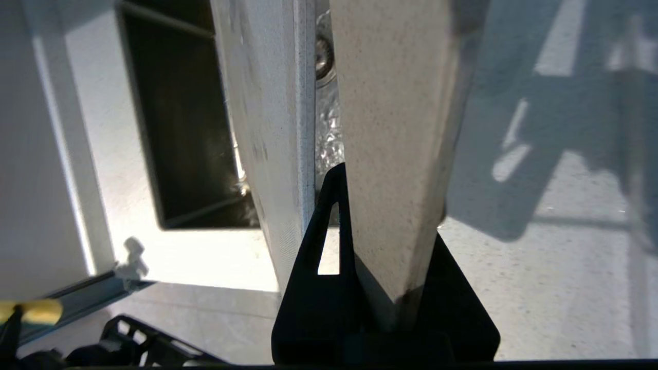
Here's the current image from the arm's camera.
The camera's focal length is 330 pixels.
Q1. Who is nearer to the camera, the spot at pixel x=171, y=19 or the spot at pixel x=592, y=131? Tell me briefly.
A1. Going with the spot at pixel x=592, y=131.

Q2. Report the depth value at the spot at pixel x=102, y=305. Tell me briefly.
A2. 69.9 cm or so.

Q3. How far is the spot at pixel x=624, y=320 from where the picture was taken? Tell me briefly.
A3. Close to 31.4 cm.

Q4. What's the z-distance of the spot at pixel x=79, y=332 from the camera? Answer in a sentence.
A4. That's 67.6 cm.

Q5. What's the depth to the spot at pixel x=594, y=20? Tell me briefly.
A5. Around 28.7 cm.

